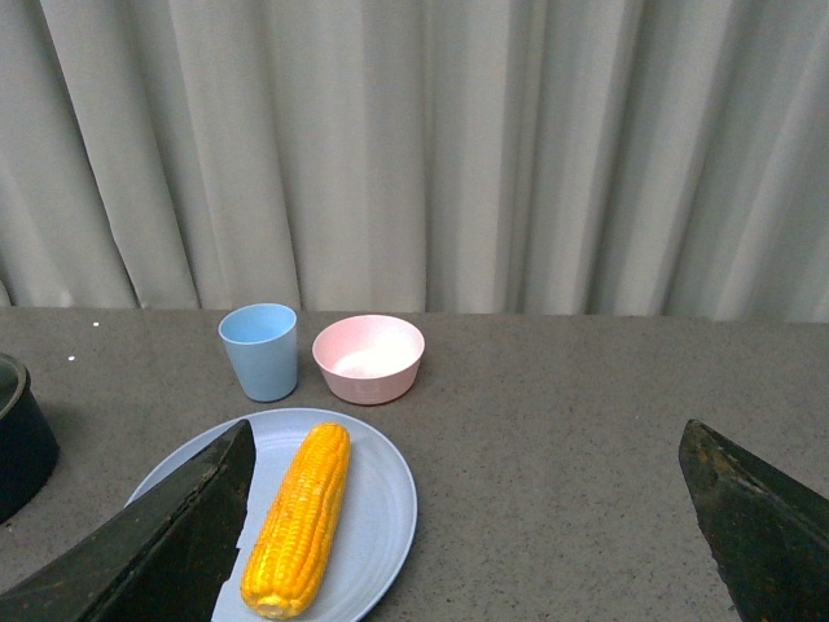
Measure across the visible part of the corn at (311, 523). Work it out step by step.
Real size ≈ 4.8 cm
Opposite edges: (271, 509), (334, 532)
Apparent size = sqrt((334 - 271)^2 + (532 - 509)^2) = 67 px
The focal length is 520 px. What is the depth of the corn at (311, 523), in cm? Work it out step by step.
Distance = focal length * real size / apparent size = 520 * 4.8 / 67 = 37.3 cm
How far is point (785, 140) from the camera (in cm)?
56.6
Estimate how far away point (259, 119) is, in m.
0.585
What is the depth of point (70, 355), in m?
0.623
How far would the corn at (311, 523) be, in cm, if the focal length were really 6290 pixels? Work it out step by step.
Distance = focal length * real size / apparent size = 6290 * 4.8 / 67 = 450.6 cm
